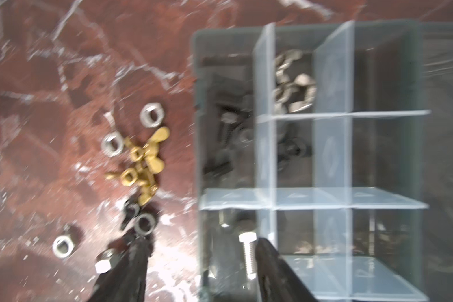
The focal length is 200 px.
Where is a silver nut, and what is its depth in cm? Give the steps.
Position in the image: (153, 107)
Opposite edges: (151, 103), (151, 127)
Size in the image = 127 - 103 = 24 px
Physical size ≈ 2.5 cm
Depth = focal length × physical size / size in the image = 200 × 2.5 / 24 = 20.8 cm
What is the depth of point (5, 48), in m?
0.238
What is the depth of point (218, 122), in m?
0.225
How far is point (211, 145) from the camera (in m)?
0.226
